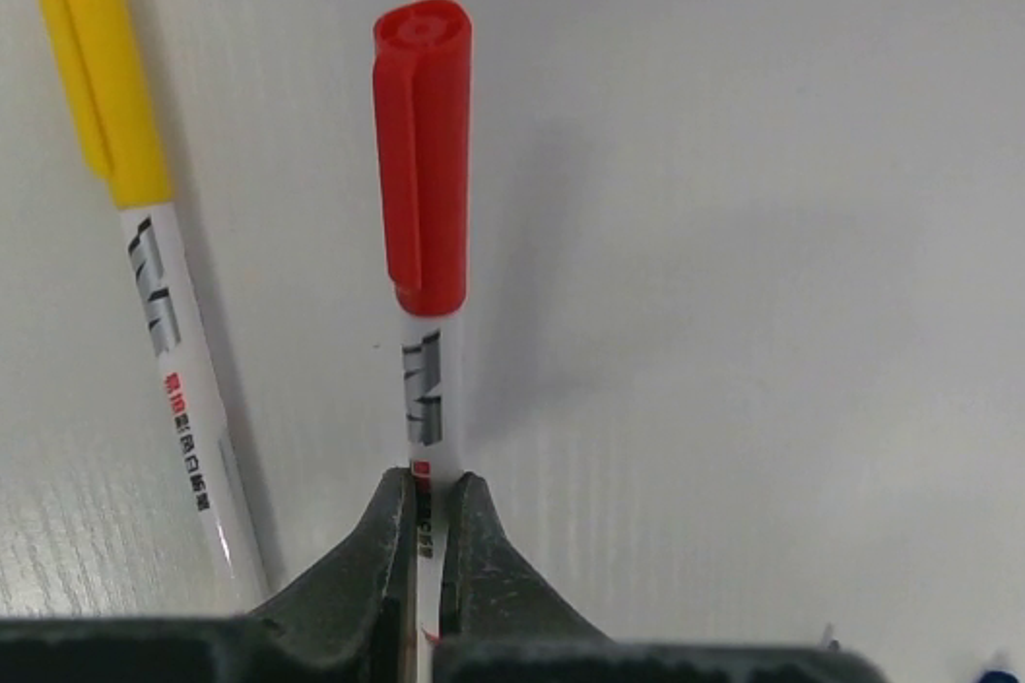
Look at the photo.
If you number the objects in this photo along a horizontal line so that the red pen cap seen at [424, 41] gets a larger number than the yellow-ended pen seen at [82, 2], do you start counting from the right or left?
Left

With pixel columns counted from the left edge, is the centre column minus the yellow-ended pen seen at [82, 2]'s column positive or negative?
Positive

